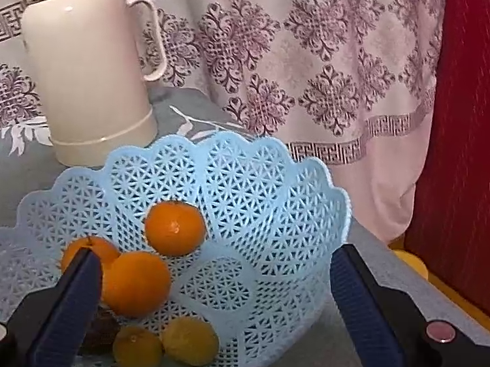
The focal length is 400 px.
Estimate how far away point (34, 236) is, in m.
0.250
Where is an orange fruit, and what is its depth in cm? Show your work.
Location: (174, 227)
Edges: (144, 228), (205, 228)
Span in the image = 205 - 144 = 61 px
True span ≈ 4.0 cm
Depth = focal length · true span / span in the image = 400 · 4.0 / 61 = 26.2 cm
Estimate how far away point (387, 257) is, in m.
0.227
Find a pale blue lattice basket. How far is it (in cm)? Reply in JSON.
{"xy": [276, 215], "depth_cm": 25.3}
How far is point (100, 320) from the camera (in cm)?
18.9
